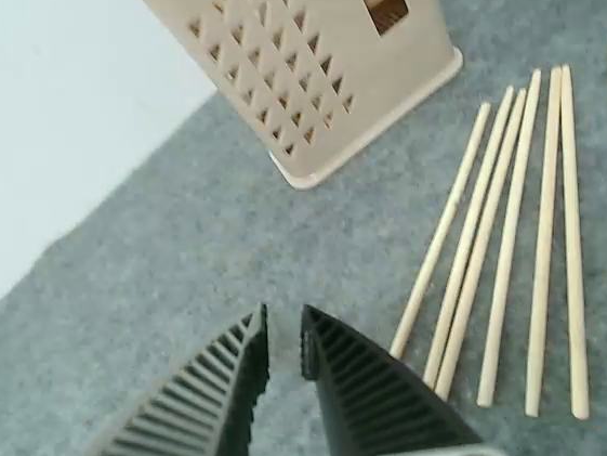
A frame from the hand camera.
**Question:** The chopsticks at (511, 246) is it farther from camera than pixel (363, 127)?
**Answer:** nope

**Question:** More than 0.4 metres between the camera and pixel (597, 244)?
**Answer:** nope

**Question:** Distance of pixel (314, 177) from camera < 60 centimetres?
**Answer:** yep

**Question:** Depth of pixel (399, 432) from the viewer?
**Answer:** 8.2 centimetres

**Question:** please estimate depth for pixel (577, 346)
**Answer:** 18.8 centimetres

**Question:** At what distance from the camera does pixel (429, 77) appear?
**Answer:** 28.4 centimetres

